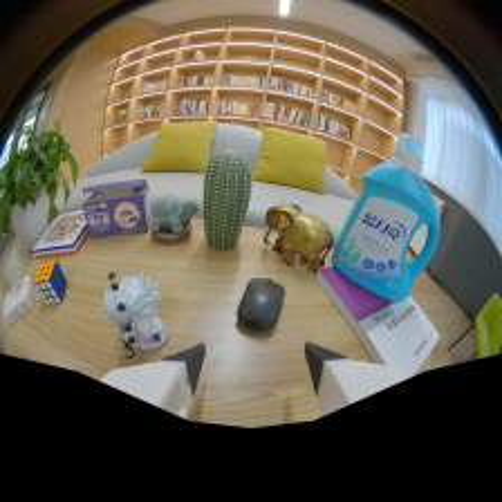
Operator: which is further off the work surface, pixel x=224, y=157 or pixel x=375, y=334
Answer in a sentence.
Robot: Pixel x=224, y=157 is higher.
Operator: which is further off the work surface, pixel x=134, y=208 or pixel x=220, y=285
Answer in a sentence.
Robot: It's pixel x=134, y=208.
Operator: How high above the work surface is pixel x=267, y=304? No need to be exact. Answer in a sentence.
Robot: Its height is 3 cm.
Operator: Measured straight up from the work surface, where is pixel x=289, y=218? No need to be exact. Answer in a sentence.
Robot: Its height is 9 cm.
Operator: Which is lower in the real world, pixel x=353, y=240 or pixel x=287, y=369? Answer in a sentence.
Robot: Pixel x=287, y=369 is lower.
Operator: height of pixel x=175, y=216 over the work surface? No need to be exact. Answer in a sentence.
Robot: Its height is 5 cm.
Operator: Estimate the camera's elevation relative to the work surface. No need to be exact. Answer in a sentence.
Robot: It's 22 cm up.
